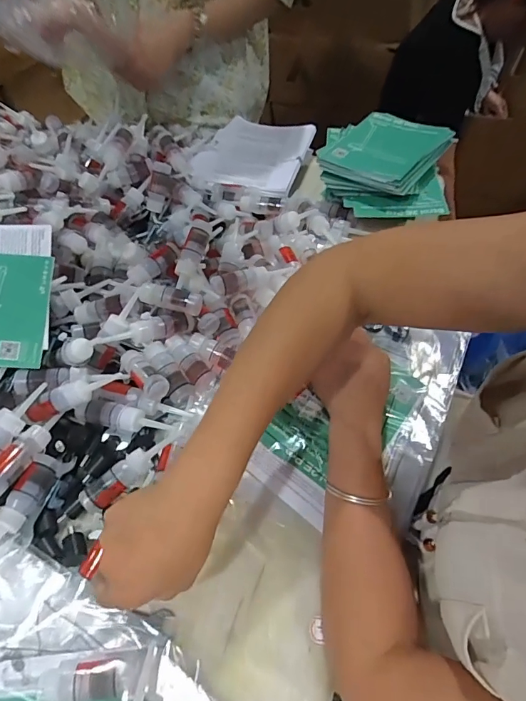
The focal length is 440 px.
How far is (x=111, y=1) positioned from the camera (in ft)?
2.346

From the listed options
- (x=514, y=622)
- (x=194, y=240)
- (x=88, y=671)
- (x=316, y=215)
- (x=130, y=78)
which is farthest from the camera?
(x=130, y=78)

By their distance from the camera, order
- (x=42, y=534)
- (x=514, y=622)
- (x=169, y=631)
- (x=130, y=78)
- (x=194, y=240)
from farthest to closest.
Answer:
(x=130, y=78) > (x=194, y=240) > (x=42, y=534) > (x=169, y=631) > (x=514, y=622)

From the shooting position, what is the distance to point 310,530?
0.417 metres

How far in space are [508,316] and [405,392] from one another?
21.6 centimetres

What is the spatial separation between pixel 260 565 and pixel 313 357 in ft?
0.686

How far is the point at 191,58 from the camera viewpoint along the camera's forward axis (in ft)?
2.437

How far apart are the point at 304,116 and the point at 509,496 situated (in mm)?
2041

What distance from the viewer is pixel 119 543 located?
32.1 centimetres

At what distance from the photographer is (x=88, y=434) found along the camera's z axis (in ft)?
1.493

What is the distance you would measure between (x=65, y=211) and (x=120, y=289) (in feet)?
0.532

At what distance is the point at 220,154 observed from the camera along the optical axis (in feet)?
2.469

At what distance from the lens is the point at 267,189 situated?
692 mm

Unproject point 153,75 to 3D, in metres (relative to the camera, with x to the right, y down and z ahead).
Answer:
(-0.184, -0.463, 0.737)

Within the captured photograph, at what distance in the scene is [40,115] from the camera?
1.568 m

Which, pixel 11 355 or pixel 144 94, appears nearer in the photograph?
pixel 11 355

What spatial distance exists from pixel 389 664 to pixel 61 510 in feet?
1.026

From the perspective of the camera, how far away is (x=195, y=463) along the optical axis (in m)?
0.313

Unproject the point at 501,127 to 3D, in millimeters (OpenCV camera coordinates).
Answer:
(673, -630, 1237)

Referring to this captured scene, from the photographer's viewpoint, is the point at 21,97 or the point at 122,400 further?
the point at 21,97

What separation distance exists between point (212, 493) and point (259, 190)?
1.645 ft

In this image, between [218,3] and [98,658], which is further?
[218,3]

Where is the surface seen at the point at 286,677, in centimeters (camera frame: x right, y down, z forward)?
(1.9, 26.6, 35.7)
